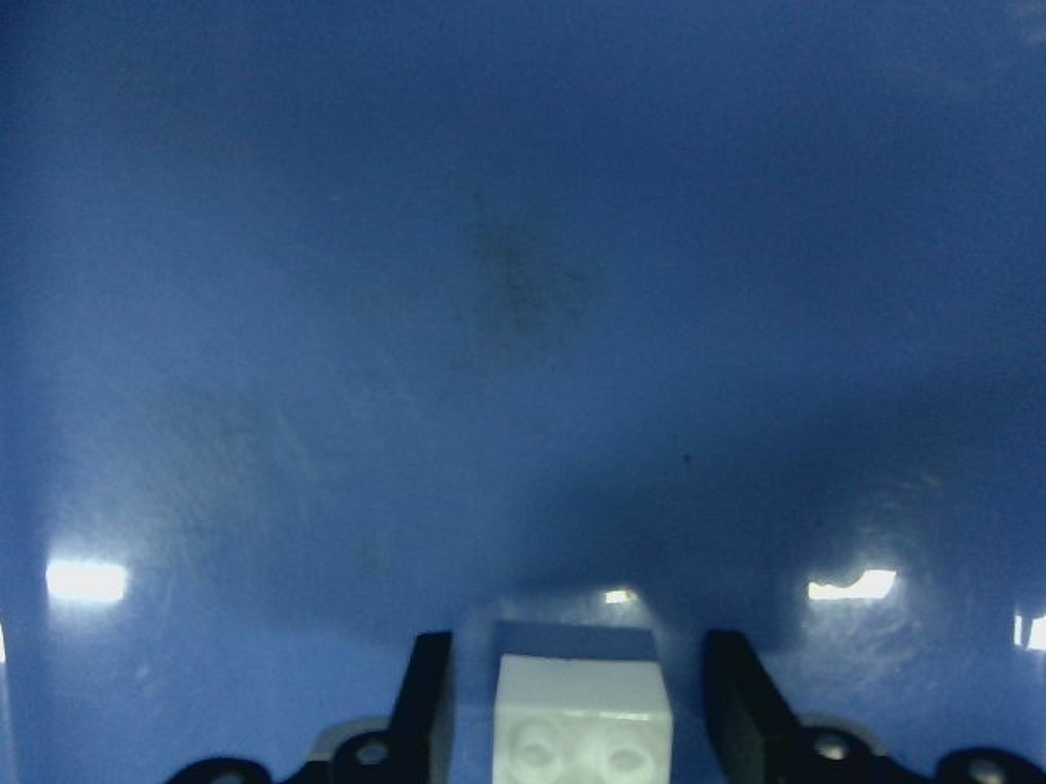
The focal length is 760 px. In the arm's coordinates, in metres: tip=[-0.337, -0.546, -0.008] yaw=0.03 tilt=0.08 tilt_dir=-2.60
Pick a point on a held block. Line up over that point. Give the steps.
Held block: pixel (584, 714)
Spot straight below the gripper: (586, 665)
Error right in the picture ≈ -0.001 m
Error up in the picture ≈ 0.004 m
Picture right, in the arm's axes = (cos(yaw), sin(yaw)) = (cos(0.03), sin(0.03)) = (1.000, 0.030)
Picture up, in the arm's axes = (-sin(yaw), cos(yaw)) = (-0.030, 1.000)
Move = error right × picture right + error up × picture up = -0.001 × (1.000, 0.030) + 0.004 × (-0.030, 1.000) = (-0.001, 0.004) m
Target = tip + move = (-0.337, -0.546) + (-0.001, 0.004) = (-0.338, -0.542) m
Length of the move = √((-0.001)² + 0.004²) = 0.004 m
Lined up before moving (within 0.02 m)? 0.004 < 0.02, so yes
